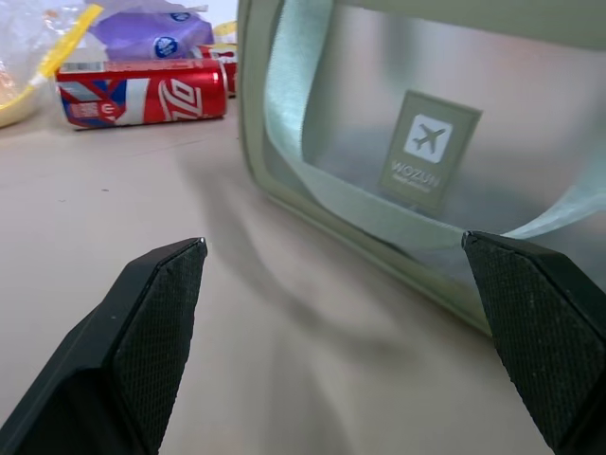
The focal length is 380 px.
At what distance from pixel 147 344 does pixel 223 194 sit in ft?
0.706

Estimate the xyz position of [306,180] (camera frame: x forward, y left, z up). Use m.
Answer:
(0.191, -0.001, 0.024)

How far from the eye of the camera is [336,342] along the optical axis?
17.3 cm

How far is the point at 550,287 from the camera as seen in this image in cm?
6.9

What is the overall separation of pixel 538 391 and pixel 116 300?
0.081m

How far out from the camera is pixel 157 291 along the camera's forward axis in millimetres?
71

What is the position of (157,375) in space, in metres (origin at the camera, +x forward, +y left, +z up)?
(0.068, 0.027, -0.028)

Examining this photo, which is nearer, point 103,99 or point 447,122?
point 447,122

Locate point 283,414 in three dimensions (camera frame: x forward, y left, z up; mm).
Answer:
(144, 8, -73)

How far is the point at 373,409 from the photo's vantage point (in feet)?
0.484

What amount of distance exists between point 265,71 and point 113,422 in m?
0.179

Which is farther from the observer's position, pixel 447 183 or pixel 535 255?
pixel 447 183

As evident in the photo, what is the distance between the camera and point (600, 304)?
0.063 m

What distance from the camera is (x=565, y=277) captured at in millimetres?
70

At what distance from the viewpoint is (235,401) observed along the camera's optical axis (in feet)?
0.479

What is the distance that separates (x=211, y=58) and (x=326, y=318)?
289mm

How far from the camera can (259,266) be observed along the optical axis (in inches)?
8.38

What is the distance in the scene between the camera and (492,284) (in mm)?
89

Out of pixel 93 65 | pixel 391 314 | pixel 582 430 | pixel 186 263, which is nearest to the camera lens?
pixel 582 430

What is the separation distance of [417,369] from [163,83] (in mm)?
308

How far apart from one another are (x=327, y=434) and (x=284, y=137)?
0.458ft

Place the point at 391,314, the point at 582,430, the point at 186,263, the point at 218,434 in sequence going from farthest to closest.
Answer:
1. the point at 391,314
2. the point at 218,434
3. the point at 186,263
4. the point at 582,430

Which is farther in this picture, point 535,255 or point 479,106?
point 479,106
